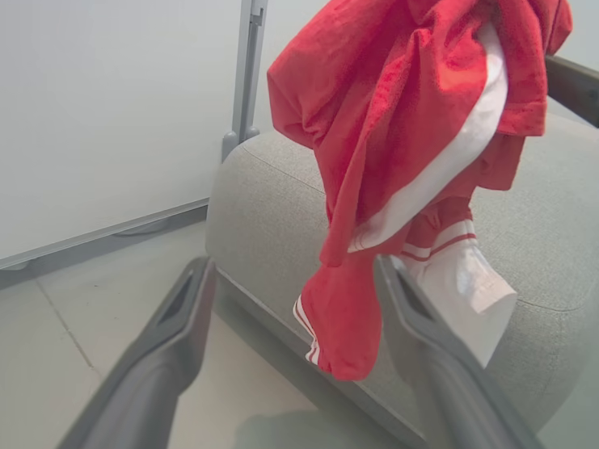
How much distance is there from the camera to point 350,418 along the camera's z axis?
0.59m

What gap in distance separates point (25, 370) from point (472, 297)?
0.62 metres

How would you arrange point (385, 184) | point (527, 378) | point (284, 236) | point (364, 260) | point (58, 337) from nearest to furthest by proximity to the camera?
1. point (385, 184)
2. point (364, 260)
3. point (527, 378)
4. point (284, 236)
5. point (58, 337)

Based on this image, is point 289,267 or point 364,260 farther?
point 289,267

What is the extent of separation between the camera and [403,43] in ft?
0.60

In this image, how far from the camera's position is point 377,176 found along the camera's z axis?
21.4cm

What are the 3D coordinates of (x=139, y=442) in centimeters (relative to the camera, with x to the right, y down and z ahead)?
(-2.5, 3.4, 6.2)

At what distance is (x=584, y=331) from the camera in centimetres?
40.0

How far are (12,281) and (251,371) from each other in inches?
18.45

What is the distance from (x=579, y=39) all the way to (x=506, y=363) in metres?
1.23

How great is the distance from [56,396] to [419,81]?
0.62 meters

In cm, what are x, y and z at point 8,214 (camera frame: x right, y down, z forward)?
(-46.6, -1.6, 62.5)

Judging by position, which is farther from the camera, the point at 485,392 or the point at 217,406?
the point at 217,406

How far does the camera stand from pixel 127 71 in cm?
65.6

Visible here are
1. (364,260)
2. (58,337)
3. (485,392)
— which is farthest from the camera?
(58,337)

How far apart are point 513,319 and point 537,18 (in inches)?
11.56

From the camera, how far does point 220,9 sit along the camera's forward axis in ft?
2.39

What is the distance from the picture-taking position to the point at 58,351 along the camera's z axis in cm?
60.5

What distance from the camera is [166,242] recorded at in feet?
2.84

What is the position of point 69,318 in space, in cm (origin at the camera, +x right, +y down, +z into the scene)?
(-38.5, 15.8, 66.2)

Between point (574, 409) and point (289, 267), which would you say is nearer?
point (289, 267)

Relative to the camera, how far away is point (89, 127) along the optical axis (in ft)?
2.15

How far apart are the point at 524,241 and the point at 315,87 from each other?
1.092ft
